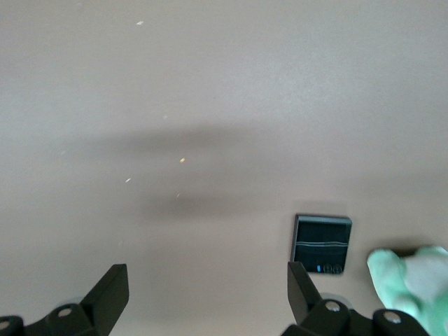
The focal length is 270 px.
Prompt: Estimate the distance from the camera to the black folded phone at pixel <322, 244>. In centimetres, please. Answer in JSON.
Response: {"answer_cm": 37.1}

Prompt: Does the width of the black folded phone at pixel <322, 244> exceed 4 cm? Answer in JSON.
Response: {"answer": true}

